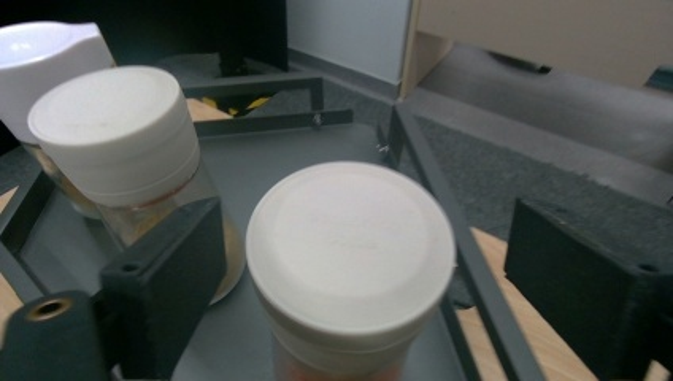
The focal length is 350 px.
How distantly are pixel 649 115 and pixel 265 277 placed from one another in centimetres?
220.5

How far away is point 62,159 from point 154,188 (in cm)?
3.3

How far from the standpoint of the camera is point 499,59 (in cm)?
203.5

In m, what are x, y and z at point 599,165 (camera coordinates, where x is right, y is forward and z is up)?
(1.096, 1.426, 0.103)

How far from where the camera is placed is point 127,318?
0.060 metres

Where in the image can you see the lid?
(349, 245)

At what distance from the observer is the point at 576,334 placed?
0.243 feet

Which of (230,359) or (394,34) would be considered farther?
(394,34)

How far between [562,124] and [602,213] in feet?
1.757

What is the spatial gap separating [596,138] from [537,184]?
18.41 inches

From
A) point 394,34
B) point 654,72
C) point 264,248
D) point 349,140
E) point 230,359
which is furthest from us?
point 394,34

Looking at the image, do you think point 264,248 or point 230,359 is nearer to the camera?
point 264,248

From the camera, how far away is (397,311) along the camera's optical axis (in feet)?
0.299

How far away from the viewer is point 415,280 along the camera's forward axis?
0.097 metres

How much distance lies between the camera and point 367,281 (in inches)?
3.81

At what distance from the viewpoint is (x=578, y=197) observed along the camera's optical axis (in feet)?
4.312

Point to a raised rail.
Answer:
(446, 203)

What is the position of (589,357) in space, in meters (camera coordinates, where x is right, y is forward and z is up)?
(0.053, 0.071, -0.035)

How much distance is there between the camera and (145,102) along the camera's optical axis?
0.463 ft
